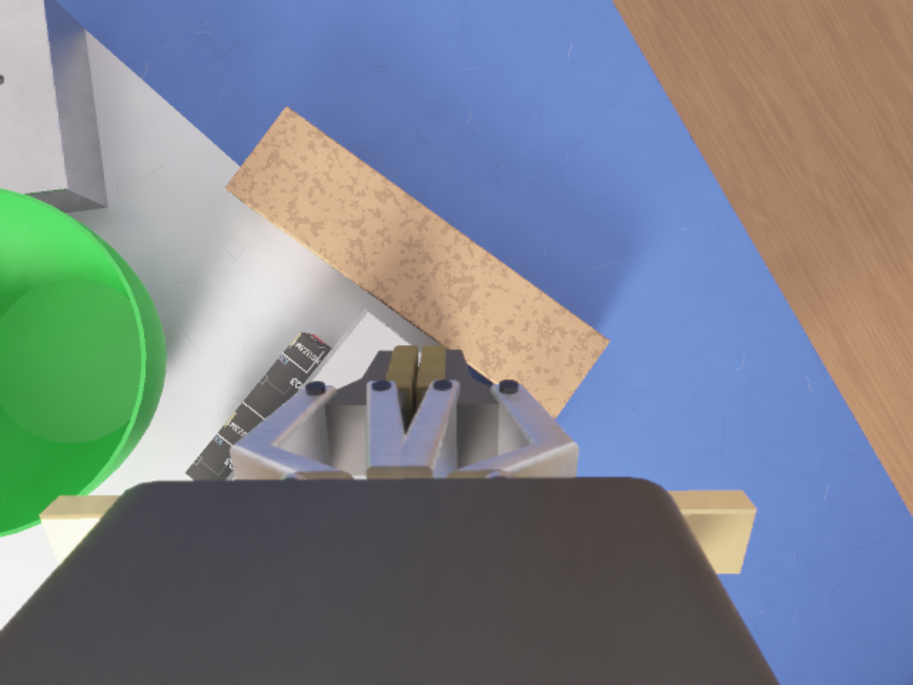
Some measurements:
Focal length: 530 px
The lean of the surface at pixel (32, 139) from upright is 90 degrees.
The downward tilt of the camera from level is 88 degrees.
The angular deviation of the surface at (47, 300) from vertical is 90 degrees.
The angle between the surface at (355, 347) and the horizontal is 23 degrees.
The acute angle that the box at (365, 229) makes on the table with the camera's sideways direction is 36 degrees.
